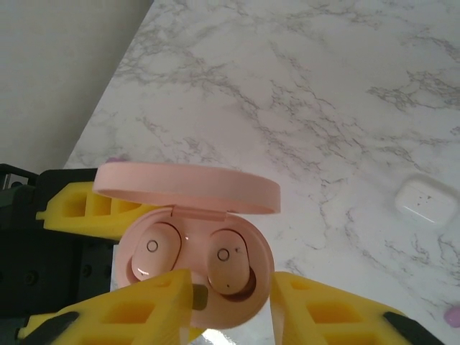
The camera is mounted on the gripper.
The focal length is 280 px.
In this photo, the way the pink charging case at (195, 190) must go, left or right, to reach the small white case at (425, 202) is right.
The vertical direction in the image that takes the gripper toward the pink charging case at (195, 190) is up.
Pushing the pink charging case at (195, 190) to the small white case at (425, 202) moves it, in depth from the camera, farther
